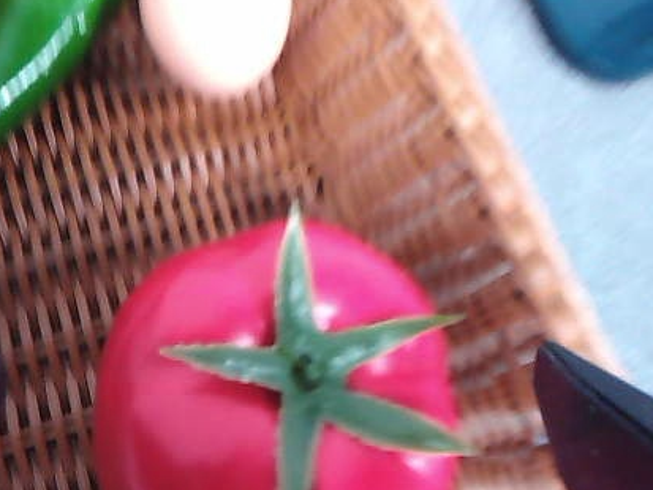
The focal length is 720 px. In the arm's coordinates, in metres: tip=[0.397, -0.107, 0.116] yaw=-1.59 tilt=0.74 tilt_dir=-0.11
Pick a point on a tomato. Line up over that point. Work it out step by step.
Tomato: pixel (277, 421)
Going straight down, the gripper lands at: (275, 372)
Gap right in the image ≈ 0.000 m
Gap up in the image ≈ -0.008 m
Image right, in the arm's axes = (cos(yaw), sin(yaw)) = (cos(-1.59), sin(-1.59)) = (-0.019, -1.000)
Image up, in the arm's axes = (-sin(yaw), cos(yaw)) = (1.000, -0.019)
Move = gap right * image right + gap up * image up = 0.000 * (-0.019, -1.000) + (-0.008) * (1.000, -0.019) = (-0.008, 0.000) m
Target = tip + move = (0.397, -0.107) + (-0.008, 0.000) = (0.389, -0.107) m
Length of the move = sqrt((-0.008)^2 + 0.000^2) = 0.008 m
Lined up already (within 0.02 m)? 0.008 < 0.02, so yes
